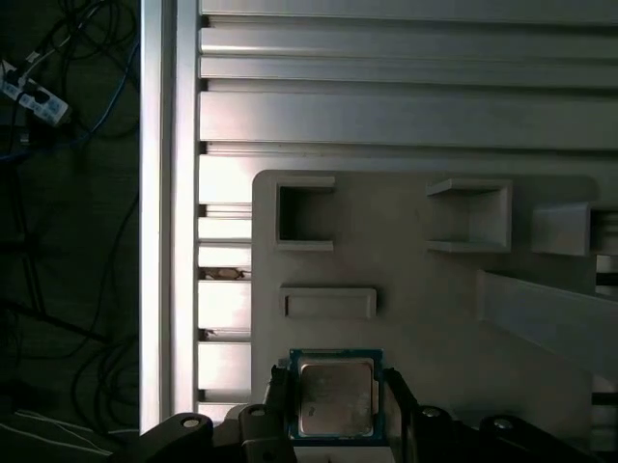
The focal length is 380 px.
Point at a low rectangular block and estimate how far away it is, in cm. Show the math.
Location: (328, 302)
Edges: (280, 302), (375, 303)
Apparent span = √((375 - 280)² + (303 - 302)²) = 95 px
Actual span ≈ 5.6 cm
Depth = focal length × actual span / apparent span = 380 × 5.6 / 95 = 22.4 cm
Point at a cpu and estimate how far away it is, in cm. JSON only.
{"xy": [336, 401], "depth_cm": 14.9}
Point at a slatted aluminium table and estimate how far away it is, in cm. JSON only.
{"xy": [386, 116], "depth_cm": 24.1}
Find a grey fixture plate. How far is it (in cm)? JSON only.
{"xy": [435, 317], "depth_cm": 23.8}
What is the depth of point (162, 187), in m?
0.240
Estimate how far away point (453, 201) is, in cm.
23.5
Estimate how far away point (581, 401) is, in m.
0.242
